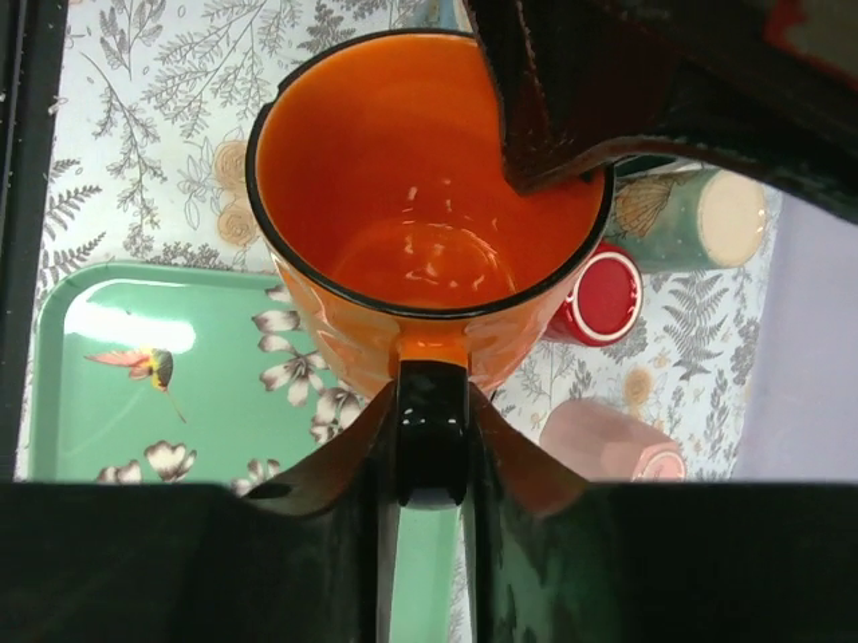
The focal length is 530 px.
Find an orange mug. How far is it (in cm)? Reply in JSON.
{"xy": [426, 275], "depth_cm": 19.0}
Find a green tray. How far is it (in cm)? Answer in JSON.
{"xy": [105, 425], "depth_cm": 35.1}
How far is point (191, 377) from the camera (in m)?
0.369
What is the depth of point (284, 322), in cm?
39.1
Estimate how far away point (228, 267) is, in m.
0.376
